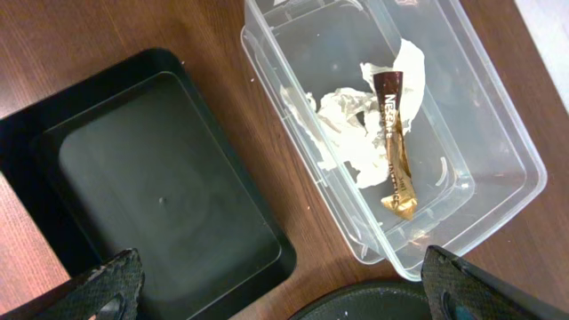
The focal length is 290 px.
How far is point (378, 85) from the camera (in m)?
0.335
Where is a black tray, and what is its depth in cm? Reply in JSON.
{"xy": [121, 167], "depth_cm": 30.9}
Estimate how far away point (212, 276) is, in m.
0.319
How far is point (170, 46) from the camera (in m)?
0.327
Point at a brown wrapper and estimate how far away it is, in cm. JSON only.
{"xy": [400, 203], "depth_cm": 33.9}
